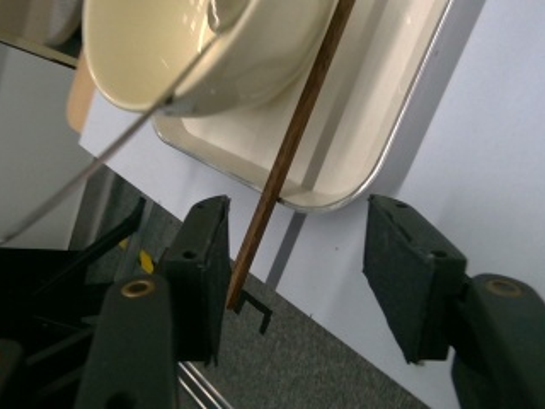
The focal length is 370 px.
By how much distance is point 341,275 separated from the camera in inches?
6.26

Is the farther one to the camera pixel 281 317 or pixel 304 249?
pixel 281 317

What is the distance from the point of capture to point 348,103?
0.528ft

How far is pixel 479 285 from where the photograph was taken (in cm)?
6.8

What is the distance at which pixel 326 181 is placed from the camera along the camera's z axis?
16.4 centimetres

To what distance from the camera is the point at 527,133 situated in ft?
0.408

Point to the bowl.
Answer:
(181, 58)

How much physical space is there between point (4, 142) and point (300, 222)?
126.8cm

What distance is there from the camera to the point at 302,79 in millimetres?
176

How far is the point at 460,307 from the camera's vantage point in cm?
7.0

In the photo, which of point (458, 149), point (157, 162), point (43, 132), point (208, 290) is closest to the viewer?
point (208, 290)

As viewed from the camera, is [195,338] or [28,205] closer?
[195,338]

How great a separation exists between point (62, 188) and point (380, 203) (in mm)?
1429

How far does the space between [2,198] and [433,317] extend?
1.412m

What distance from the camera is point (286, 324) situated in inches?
35.27

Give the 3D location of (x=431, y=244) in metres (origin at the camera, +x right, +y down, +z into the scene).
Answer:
(0.032, 0.008, 0.076)

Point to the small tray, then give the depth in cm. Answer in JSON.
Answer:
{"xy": [377, 128], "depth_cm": 15.2}

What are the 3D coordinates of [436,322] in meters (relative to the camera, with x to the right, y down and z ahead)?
(0.033, 0.024, 0.074)

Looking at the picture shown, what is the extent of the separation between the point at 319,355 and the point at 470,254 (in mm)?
776
